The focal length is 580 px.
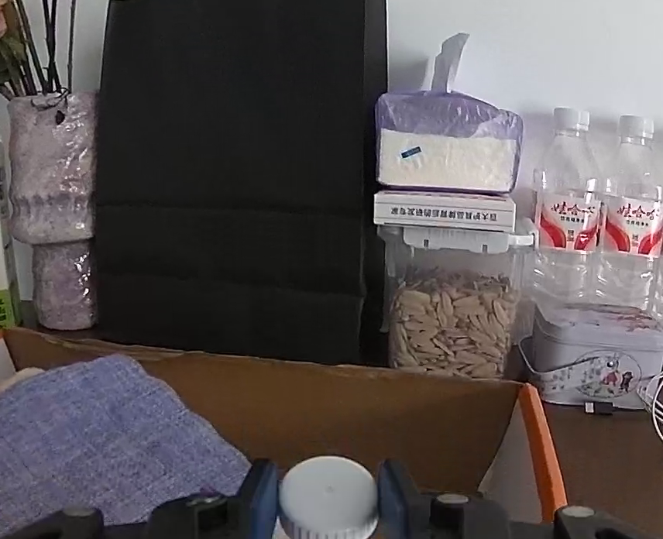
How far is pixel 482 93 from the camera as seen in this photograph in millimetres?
502

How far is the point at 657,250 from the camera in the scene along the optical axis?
445 millimetres

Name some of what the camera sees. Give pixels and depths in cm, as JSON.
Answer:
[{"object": "cardboard box", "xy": [351, 391], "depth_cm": 28.7}, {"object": "white cap", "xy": [328, 503], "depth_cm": 13.2}]

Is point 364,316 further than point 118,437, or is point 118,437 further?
point 364,316

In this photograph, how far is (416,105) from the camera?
1.285 feet

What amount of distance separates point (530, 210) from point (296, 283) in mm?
212

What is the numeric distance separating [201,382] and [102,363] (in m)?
0.086

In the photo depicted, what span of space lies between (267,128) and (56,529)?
0.402m

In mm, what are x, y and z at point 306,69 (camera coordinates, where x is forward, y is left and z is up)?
(428, 19, 156)

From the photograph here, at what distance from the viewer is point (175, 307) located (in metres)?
0.500

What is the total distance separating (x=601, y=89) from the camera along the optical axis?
1.549 ft

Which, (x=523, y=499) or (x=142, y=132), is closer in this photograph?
(x=523, y=499)

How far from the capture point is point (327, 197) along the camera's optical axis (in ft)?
1.443

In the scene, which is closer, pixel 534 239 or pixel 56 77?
pixel 534 239

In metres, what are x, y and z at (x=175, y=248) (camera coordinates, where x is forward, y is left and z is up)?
(0.490, 0.135, 0.020)

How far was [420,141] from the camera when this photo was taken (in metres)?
0.397

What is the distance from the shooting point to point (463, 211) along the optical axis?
1.252 ft

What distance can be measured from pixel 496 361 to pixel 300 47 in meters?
0.287
